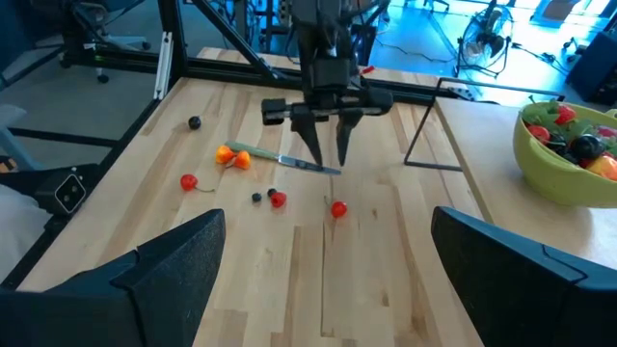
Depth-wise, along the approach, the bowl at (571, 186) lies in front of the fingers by eighteen centimetres.
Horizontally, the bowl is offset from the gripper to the right.
